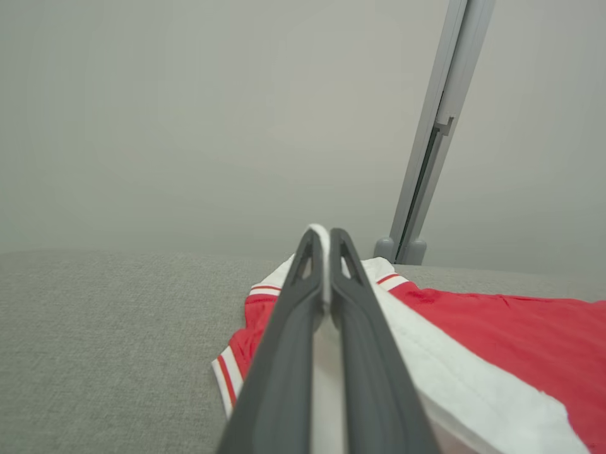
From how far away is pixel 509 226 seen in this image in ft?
2.12

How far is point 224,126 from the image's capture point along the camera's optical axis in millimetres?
545

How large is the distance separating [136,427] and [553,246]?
0.84 metres

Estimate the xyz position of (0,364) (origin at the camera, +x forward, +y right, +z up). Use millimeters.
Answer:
(226, -210, -96)

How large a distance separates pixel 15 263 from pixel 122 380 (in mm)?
229

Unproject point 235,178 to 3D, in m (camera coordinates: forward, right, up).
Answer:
(0.592, -0.126, 0.092)

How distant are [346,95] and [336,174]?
5.68 inches

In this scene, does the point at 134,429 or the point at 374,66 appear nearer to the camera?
the point at 134,429

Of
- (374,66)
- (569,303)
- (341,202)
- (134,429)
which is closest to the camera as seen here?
(134,429)

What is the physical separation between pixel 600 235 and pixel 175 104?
3.113ft

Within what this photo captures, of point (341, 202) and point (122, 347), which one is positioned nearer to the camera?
point (122, 347)

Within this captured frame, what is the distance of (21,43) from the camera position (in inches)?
19.04

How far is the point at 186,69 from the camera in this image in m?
0.50

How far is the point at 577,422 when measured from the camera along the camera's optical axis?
7.47 inches

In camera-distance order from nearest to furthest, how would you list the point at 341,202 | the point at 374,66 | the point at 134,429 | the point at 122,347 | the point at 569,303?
1. the point at 134,429
2. the point at 122,347
3. the point at 569,303
4. the point at 374,66
5. the point at 341,202

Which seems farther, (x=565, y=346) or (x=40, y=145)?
(x=40, y=145)

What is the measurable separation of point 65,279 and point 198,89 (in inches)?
13.61

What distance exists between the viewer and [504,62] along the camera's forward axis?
1.592 ft

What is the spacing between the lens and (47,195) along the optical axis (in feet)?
2.02

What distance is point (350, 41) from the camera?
0.47 metres

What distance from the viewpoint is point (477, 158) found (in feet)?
1.88

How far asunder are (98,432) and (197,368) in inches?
2.48

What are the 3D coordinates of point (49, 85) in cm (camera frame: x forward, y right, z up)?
(51.5, -40.9, 23.0)
